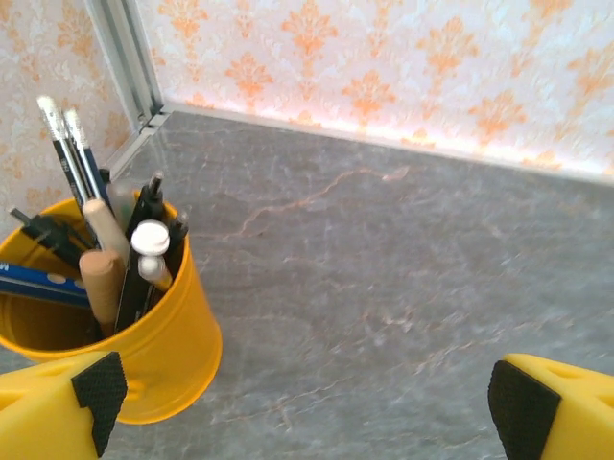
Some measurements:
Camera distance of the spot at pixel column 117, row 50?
About 427 millimetres from the camera.
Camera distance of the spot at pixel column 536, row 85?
About 375 millimetres from the camera.
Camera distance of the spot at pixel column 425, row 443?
About 234 millimetres from the camera.
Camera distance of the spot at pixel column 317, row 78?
About 427 millimetres from the camera.
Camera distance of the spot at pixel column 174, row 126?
About 444 millimetres from the camera.
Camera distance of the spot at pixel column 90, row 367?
About 81 millimetres from the camera.
